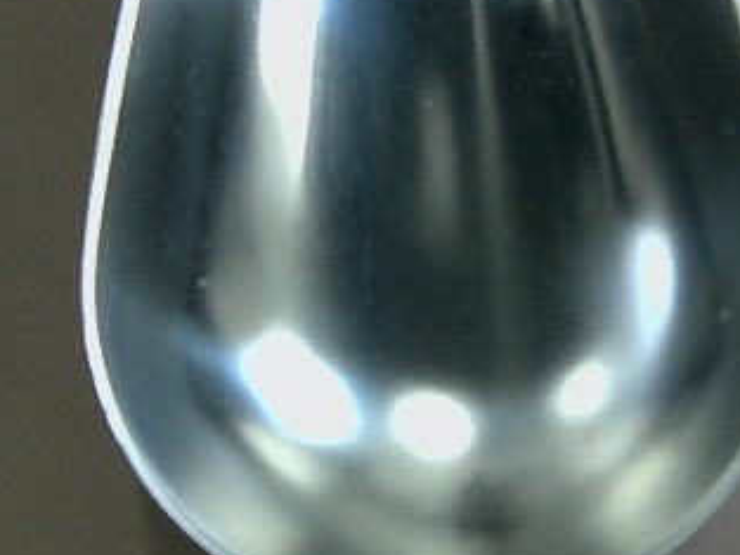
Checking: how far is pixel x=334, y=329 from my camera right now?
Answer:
171 millimetres
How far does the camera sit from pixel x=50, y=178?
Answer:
196 millimetres
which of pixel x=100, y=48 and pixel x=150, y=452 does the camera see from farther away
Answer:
pixel x=100, y=48
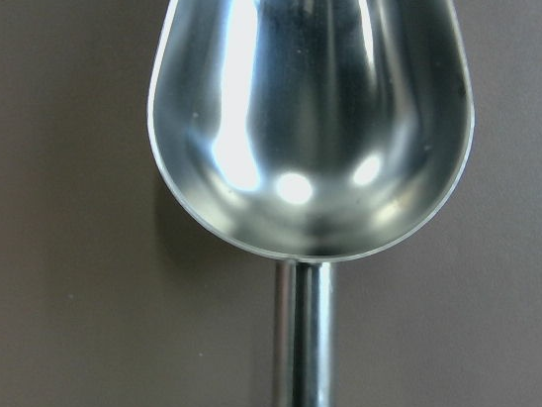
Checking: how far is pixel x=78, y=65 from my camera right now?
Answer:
178 millimetres
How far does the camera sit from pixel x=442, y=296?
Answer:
178 millimetres
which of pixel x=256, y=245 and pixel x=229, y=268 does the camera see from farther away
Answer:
pixel x=229, y=268
